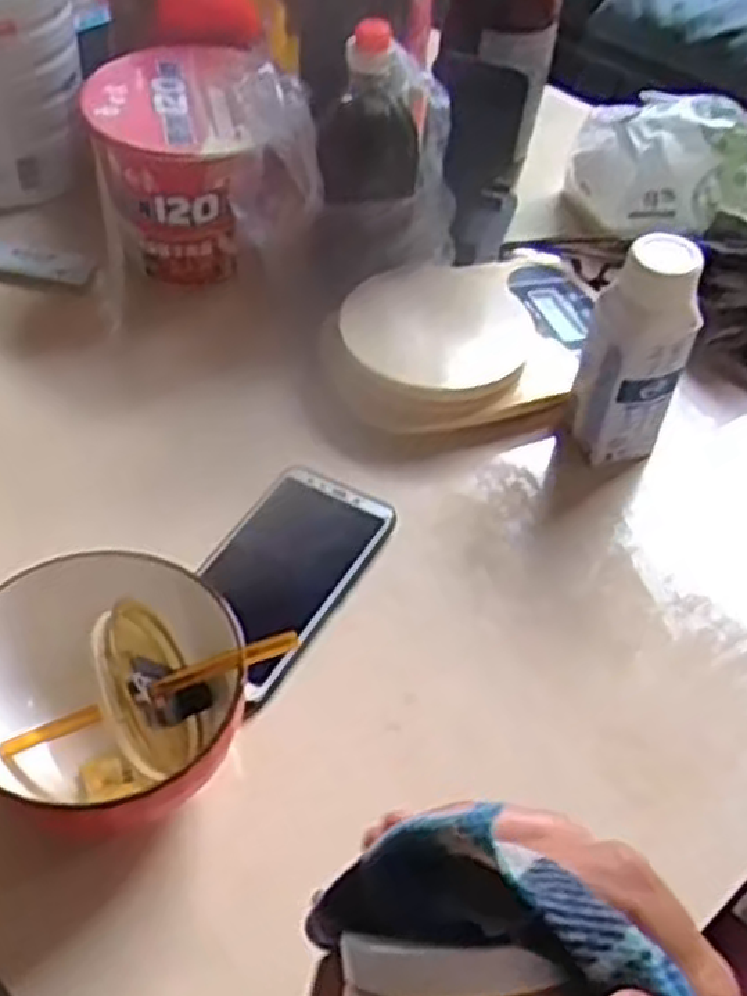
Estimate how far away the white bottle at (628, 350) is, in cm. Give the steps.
Edges: (678, 236), (591, 465)
Actual size ~ 14.2 cm
Apparent size = sqrt((678 - 591)**2 + (465 - 236)**2) = 245 px
Focal length ~ 1050 px
Depth = focal length * actual size / apparent size = 1050 * 14.2 / 245 = 60.9 cm
